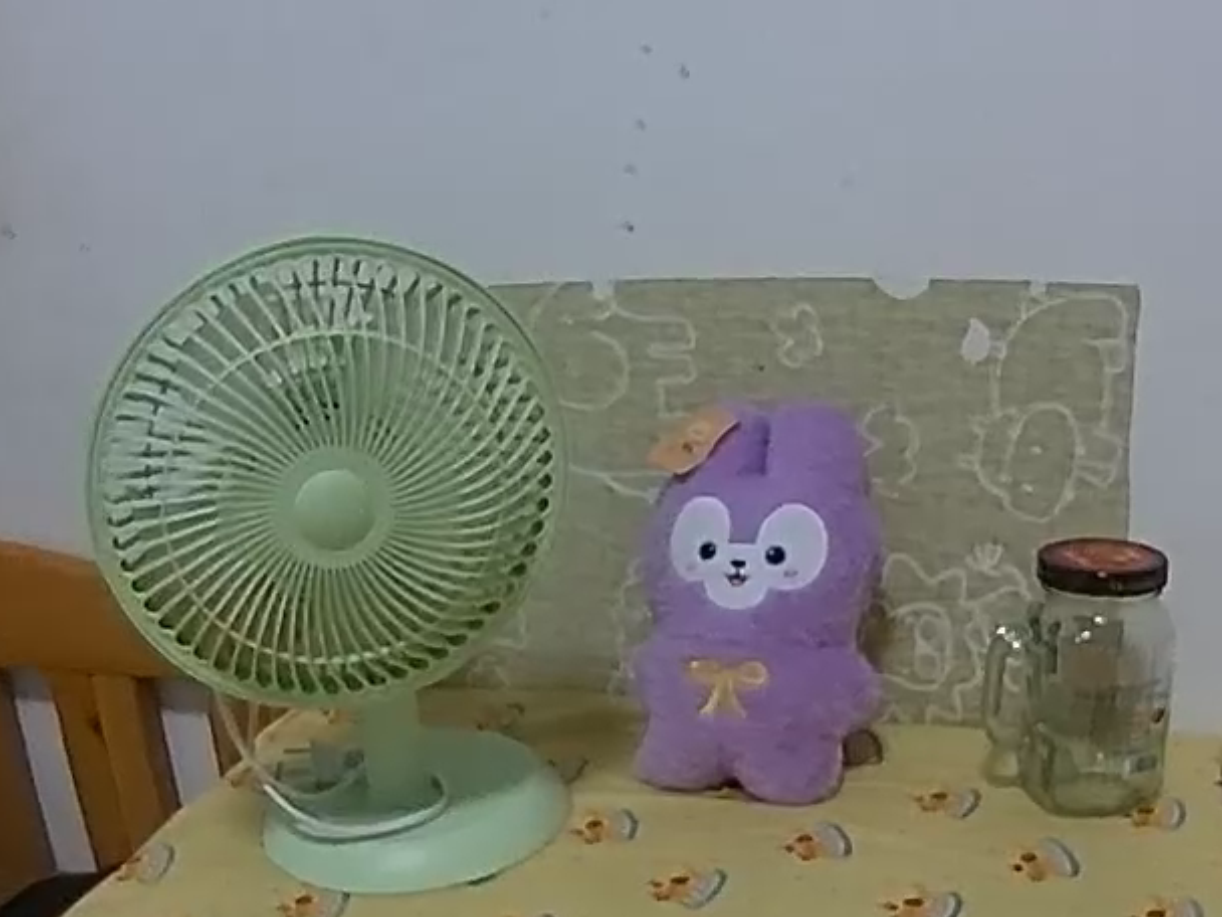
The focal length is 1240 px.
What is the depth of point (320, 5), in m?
0.701
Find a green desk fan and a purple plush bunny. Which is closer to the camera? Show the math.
Green desk fan: pixel (326, 433), depth: about 49.9 cm
Purple plush bunny: pixel (762, 541), depth: about 68.4 cm
Comparison: 49.9 < 68.4
Closer: green desk fan
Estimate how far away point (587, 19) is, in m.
0.680
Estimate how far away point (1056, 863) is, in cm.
61.3
